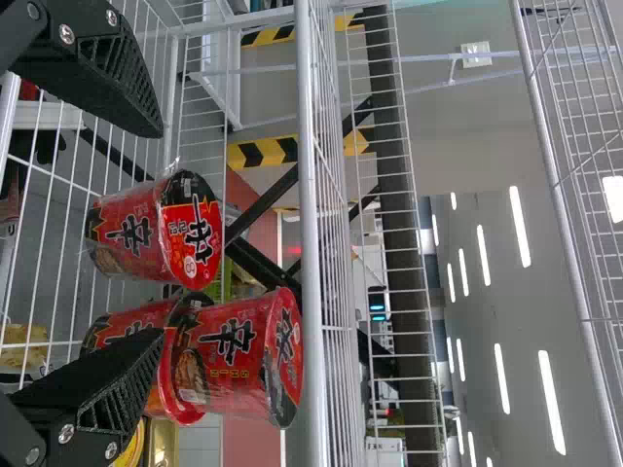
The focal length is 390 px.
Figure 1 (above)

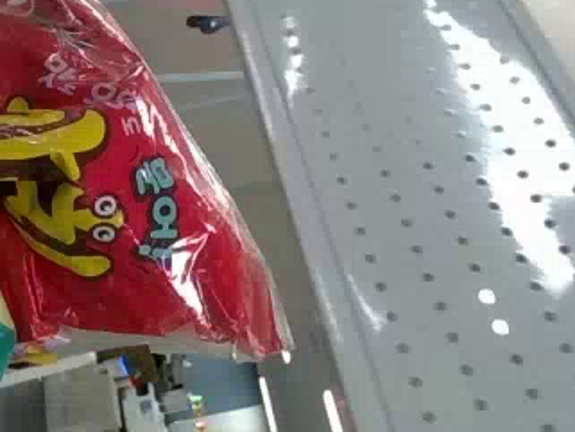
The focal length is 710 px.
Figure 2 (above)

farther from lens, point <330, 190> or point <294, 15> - point <294, 15>
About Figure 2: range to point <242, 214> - 1.7 meters
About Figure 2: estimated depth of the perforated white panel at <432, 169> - 0.4 meters
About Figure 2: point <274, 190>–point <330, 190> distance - 1.2 meters
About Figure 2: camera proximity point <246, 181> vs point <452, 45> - point <452, 45>
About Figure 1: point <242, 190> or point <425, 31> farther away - point <242, 190>
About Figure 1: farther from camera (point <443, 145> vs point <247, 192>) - point <247, 192>
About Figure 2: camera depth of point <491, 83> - 0.4 meters
